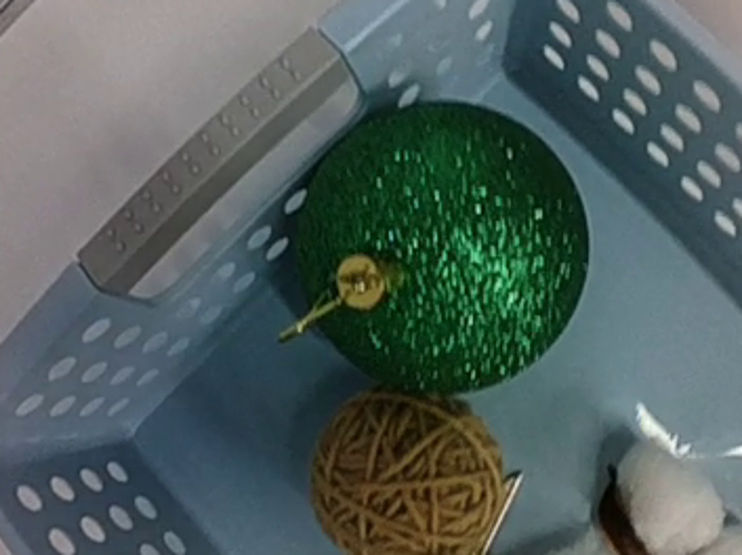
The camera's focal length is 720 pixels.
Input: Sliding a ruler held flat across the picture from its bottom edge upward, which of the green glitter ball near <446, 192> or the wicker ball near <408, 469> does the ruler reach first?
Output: The wicker ball
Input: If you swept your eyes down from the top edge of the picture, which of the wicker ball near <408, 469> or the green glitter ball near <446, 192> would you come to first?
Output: The green glitter ball
